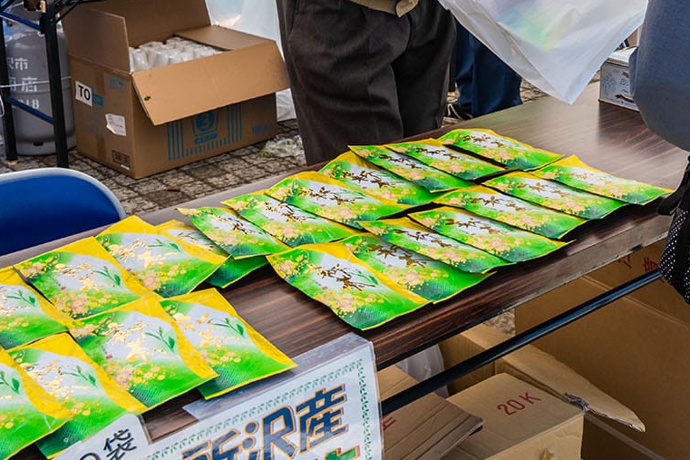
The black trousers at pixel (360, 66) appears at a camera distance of 2.08 m.
